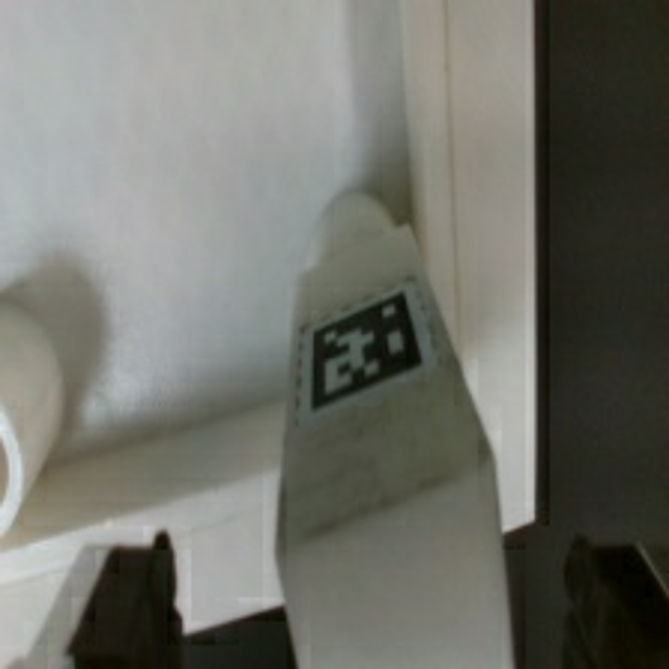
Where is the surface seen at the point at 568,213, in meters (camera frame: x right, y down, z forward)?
(0.074, -0.021, 0.153)

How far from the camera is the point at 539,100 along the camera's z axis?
5.69 inches

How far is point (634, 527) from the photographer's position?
180 mm

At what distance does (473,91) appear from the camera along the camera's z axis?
4.54 inches

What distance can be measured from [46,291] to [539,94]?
157mm

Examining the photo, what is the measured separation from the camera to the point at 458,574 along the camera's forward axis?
65 millimetres

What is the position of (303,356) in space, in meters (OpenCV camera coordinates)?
(-0.007, 0.003, 0.095)

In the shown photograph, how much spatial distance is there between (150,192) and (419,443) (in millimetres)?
108

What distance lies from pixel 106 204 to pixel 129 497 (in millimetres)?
51

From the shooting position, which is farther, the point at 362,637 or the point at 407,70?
the point at 407,70

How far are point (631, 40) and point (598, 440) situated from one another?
78 millimetres

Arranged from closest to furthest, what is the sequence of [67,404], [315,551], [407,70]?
[315,551] < [407,70] < [67,404]

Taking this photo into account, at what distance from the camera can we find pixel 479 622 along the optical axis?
6.6 centimetres

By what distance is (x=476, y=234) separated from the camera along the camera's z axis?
4.85 inches

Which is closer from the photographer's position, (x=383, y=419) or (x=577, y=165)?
(x=383, y=419)

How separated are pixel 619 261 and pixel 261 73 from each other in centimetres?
12.1

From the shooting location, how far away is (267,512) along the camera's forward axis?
0.142 metres

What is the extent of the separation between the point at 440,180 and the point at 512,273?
2.5 centimetres

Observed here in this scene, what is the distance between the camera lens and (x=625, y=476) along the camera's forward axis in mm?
175

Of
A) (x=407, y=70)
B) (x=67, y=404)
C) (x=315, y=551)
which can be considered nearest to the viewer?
(x=315, y=551)

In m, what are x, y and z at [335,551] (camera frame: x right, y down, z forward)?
(0.000, 0.017, 0.063)

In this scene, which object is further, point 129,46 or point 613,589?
point 129,46

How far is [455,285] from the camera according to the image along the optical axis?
0.414 feet
